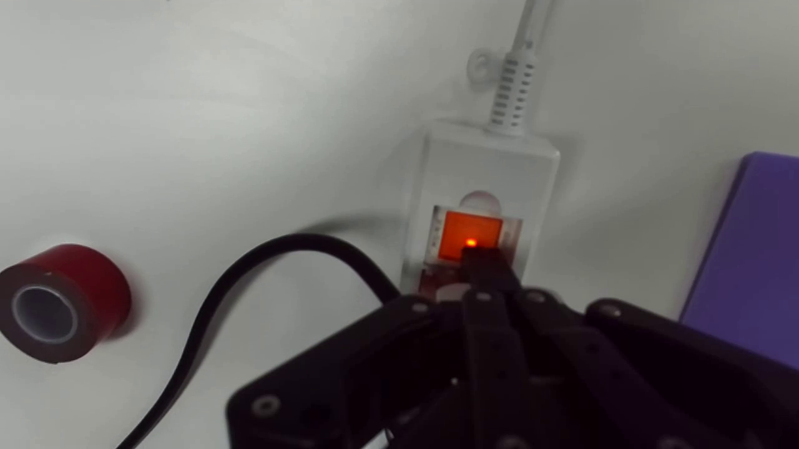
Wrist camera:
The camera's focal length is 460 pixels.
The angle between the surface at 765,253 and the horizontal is 1 degree.
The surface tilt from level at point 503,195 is 2 degrees.
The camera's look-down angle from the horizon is 72 degrees.
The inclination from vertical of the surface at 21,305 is 80 degrees.
